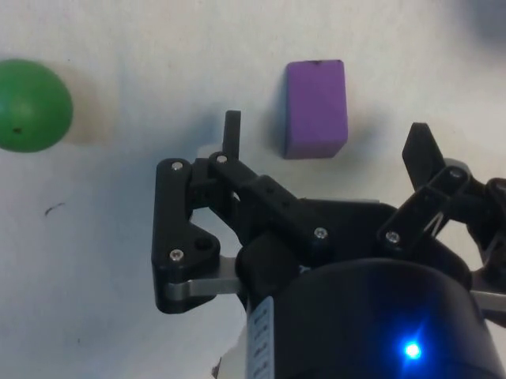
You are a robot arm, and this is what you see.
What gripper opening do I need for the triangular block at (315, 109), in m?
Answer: Approx. 0.029m.
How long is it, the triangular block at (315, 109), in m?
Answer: Approx. 0.052m.
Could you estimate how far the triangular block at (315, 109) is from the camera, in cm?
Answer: Approx. 23.6cm.
